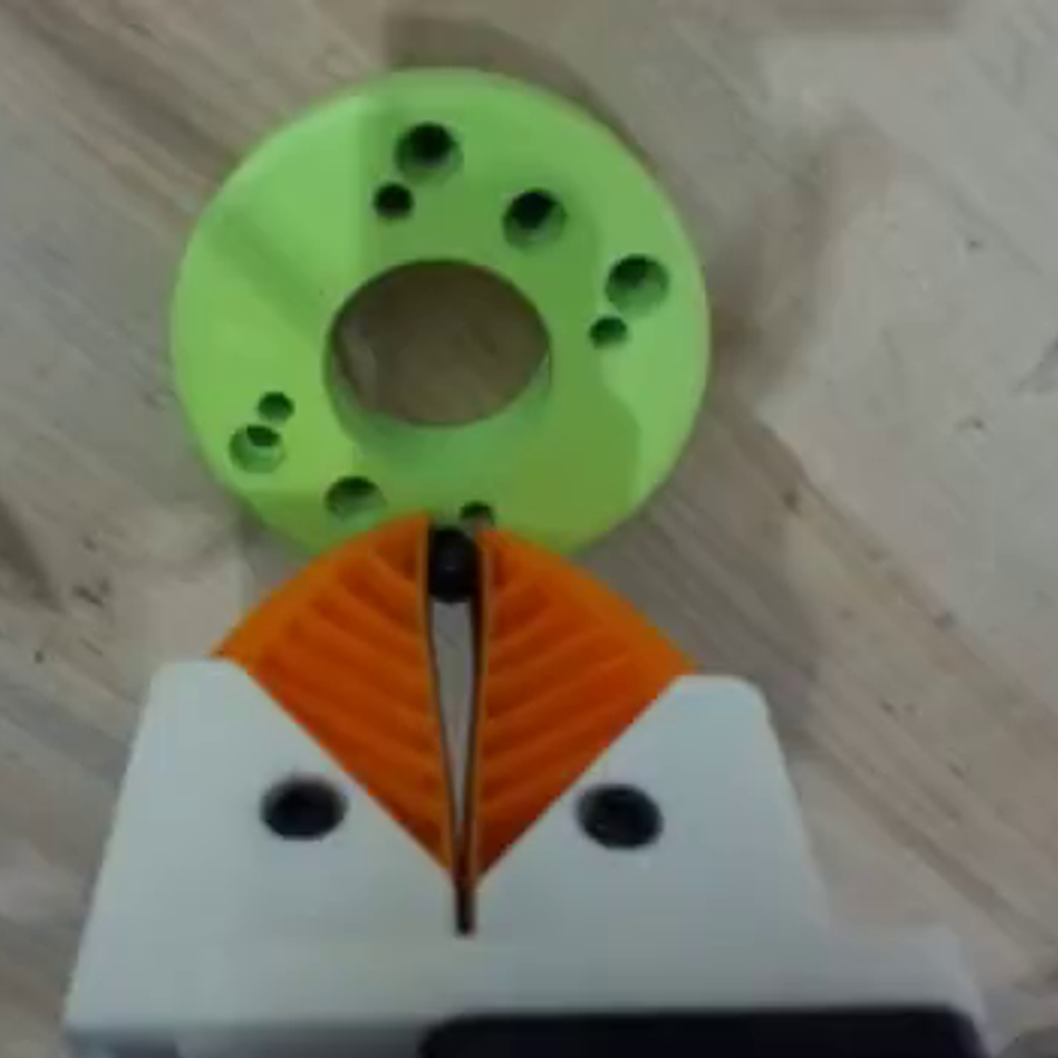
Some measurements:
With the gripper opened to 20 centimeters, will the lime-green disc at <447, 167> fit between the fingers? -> Yes.
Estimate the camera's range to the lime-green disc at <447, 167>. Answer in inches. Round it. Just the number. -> 7
